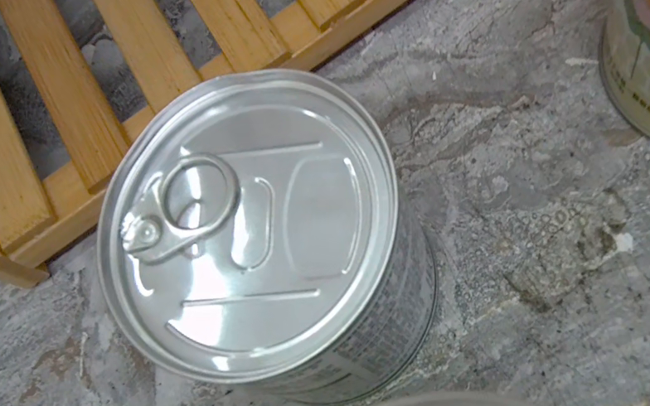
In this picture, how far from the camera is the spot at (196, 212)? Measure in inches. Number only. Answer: 5.9
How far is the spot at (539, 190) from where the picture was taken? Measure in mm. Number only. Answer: 180
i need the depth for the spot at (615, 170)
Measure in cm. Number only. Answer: 17.3
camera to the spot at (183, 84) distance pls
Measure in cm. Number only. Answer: 21.7
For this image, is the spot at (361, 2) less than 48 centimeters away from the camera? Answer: yes
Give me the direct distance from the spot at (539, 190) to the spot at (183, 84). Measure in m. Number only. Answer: 0.126
